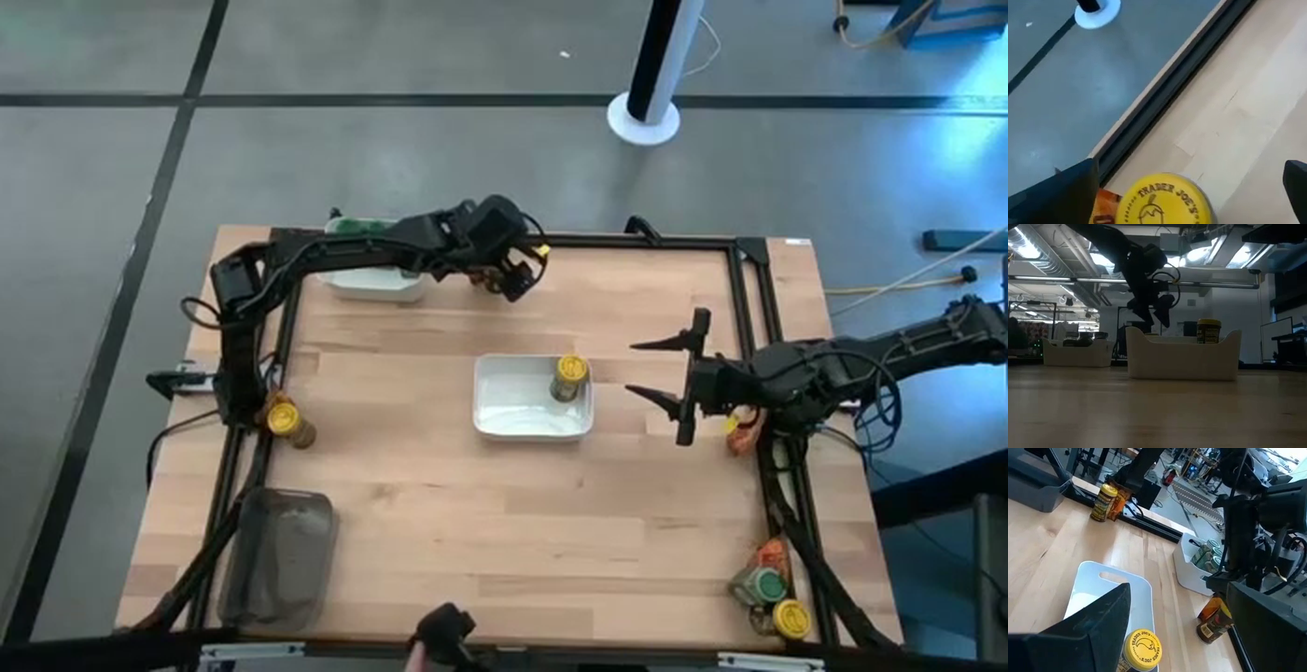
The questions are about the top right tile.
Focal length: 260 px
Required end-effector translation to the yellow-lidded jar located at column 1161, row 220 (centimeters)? 1 centimeter to the left, 3 centimeters down, 0 centimeters forward
